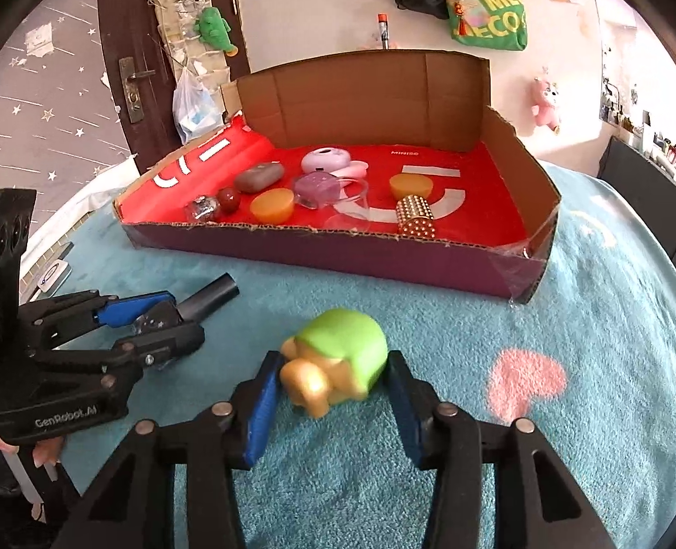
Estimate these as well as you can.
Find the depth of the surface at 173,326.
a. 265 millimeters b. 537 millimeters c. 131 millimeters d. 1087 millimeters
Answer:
c.
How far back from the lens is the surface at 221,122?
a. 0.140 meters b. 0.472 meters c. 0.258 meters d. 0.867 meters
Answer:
d.
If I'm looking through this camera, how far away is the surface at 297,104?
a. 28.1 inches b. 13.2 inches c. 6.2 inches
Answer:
b.
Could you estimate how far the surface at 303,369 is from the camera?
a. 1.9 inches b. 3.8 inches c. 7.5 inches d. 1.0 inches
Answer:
b.
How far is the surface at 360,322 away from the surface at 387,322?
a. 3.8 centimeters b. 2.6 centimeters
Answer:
a.
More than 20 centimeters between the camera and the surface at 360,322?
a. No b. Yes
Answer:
a.
